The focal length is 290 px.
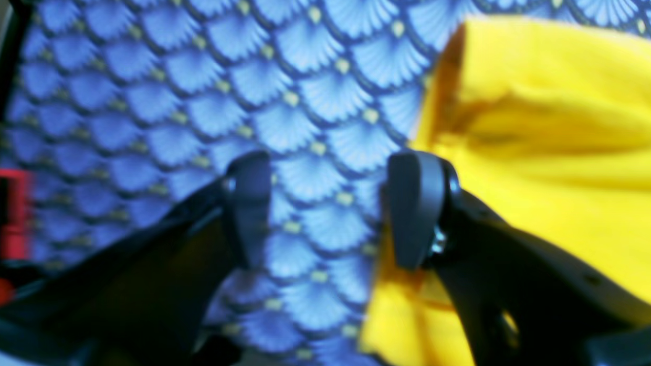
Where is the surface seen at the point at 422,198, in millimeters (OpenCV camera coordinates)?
(28, 4, 82)

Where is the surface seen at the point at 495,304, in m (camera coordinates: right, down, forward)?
(0.041, 0.029, 0.066)

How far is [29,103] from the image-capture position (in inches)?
6.60

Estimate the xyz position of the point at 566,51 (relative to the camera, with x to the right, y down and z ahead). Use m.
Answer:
(0.087, -0.048, 0.100)

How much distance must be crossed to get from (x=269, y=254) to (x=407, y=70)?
10.6 centimetres

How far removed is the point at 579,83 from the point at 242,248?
5.28 inches

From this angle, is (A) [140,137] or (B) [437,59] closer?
(B) [437,59]

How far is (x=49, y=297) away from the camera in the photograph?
50 millimetres

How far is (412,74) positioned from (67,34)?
190 mm

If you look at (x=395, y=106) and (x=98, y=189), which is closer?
(x=395, y=106)

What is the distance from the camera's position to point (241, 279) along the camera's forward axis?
0.140m

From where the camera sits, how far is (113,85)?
0.512 ft

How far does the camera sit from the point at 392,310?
0.395 ft

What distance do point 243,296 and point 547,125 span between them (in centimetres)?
15.1

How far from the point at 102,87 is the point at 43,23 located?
58mm

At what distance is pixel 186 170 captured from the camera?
0.146m

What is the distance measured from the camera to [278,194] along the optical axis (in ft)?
0.448

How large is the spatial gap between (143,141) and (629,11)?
22.4cm

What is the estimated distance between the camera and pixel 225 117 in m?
0.142

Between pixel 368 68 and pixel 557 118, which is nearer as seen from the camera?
pixel 557 118

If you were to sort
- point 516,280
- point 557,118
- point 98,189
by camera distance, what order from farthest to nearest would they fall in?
point 98,189
point 557,118
point 516,280

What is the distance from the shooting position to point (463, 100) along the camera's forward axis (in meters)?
0.108

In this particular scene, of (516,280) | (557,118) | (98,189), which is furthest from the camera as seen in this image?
(98,189)
